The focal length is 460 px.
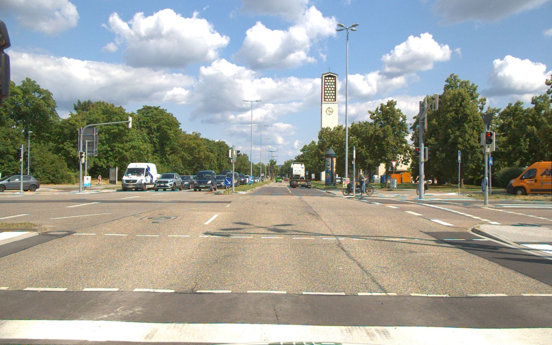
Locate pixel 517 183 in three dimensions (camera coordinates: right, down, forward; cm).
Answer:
(1711, 94, 3347)

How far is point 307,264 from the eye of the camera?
7643mm

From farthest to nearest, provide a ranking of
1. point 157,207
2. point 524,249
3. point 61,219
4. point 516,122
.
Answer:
point 516,122 > point 157,207 > point 61,219 > point 524,249

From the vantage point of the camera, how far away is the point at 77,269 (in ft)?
22.5

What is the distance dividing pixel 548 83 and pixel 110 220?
127ft

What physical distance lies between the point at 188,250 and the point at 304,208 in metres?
9.87

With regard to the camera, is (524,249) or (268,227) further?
(268,227)

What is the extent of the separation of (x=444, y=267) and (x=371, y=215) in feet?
26.6

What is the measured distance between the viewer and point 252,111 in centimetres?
5812

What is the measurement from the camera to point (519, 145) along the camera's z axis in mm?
48977

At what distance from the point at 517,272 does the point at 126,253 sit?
6.48 m

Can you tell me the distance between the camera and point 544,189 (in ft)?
107

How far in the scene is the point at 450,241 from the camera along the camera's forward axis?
10073 millimetres

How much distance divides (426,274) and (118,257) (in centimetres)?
505

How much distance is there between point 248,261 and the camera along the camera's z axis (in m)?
7.72

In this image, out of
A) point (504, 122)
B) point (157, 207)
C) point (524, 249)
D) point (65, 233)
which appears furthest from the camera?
point (504, 122)

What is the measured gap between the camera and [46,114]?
2375 inches

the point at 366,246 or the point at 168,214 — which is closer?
the point at 366,246

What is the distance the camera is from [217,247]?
9.02 m

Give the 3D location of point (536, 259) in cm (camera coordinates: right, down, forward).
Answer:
(447, 150, 812)

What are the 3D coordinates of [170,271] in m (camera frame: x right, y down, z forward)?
(-1.66, 1.46, 6.99)

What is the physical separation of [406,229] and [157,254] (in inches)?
265

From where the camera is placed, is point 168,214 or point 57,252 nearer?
point 57,252
